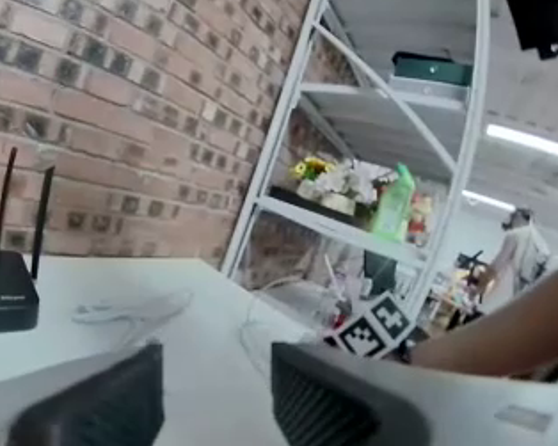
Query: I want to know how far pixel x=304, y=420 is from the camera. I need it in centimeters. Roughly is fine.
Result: Approximately 8 cm.
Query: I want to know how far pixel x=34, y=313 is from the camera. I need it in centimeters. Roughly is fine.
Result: Approximately 25 cm.
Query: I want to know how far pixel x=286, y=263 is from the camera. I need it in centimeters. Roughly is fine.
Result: Approximately 142 cm.
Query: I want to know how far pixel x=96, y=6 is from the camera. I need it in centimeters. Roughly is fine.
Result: Approximately 35 cm.
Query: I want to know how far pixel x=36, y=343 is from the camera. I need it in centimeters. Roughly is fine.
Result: Approximately 23 cm.
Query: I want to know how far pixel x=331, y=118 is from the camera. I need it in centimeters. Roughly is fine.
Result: Approximately 111 cm.
